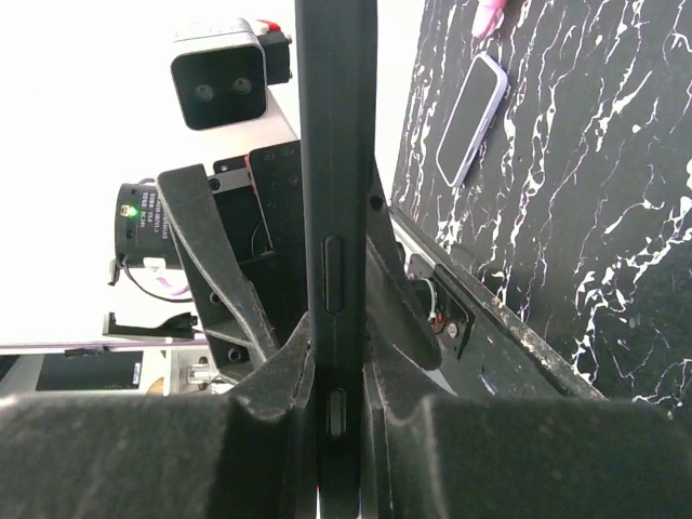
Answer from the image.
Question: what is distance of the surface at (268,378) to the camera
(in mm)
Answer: roughly 86mm

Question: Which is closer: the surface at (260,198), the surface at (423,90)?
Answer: the surface at (260,198)

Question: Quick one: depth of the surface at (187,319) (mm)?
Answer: roughly 534mm

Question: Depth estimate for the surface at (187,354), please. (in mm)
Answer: roughly 1045mm

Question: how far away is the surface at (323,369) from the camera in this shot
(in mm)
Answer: roughly 93mm

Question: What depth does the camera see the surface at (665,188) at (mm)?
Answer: roughly 285mm

